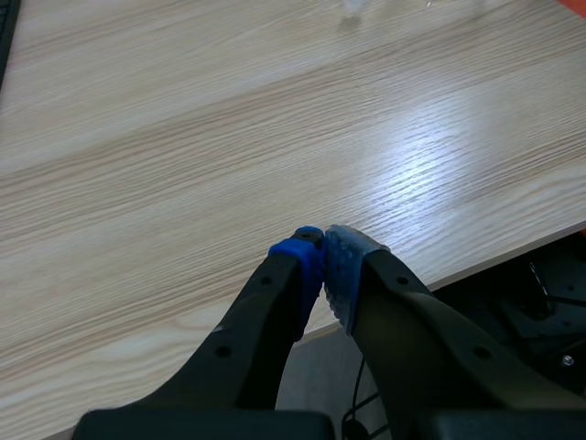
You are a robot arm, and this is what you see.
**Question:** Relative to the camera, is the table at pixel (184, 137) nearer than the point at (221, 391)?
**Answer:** no

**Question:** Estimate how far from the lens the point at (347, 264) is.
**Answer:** The camera is 102 millimeters from the point at (347, 264).

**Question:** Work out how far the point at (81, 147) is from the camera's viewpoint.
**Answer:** The point at (81, 147) sits about 290 millimeters away.

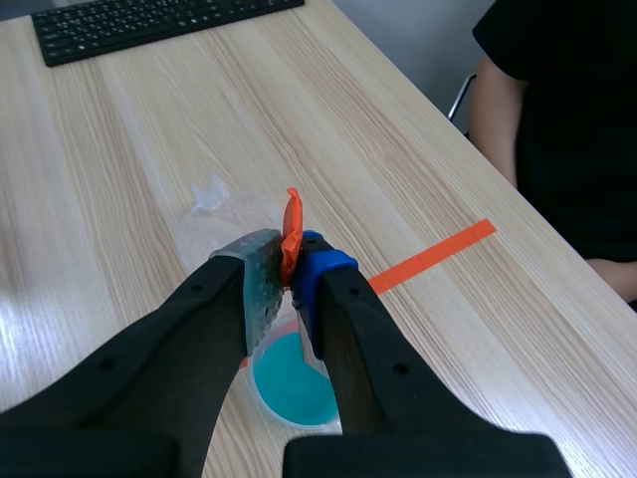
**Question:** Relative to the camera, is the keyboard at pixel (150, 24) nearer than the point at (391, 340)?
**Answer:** no

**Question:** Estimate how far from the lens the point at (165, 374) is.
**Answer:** The camera is 70 millimeters from the point at (165, 374).

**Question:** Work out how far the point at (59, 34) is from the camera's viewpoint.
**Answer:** The point at (59, 34) sits about 576 millimeters away.

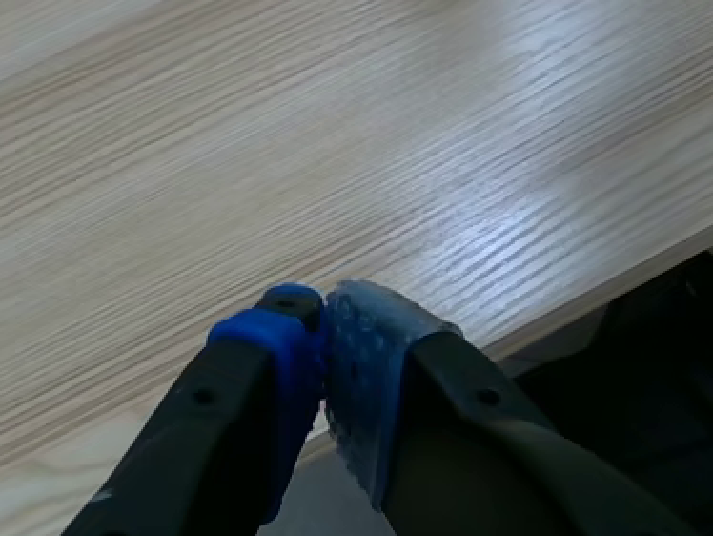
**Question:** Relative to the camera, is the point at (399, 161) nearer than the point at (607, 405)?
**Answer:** yes

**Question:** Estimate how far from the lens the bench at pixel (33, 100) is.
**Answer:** The camera is 296 millimeters from the bench at pixel (33, 100).

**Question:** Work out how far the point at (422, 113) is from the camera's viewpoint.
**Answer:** The point at (422, 113) sits about 267 millimeters away.

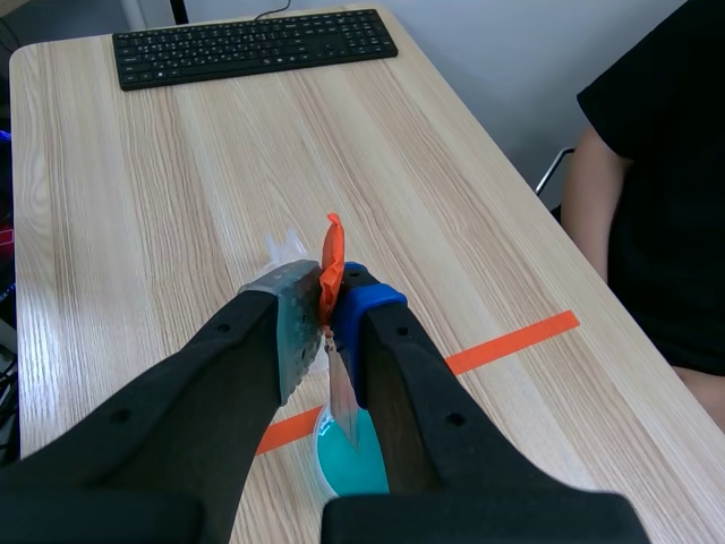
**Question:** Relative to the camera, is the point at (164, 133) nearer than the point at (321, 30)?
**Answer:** yes

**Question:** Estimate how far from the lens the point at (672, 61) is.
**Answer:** The camera is 537 millimeters from the point at (672, 61).

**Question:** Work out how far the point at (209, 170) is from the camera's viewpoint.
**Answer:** The point at (209, 170) sits about 551 millimeters away.

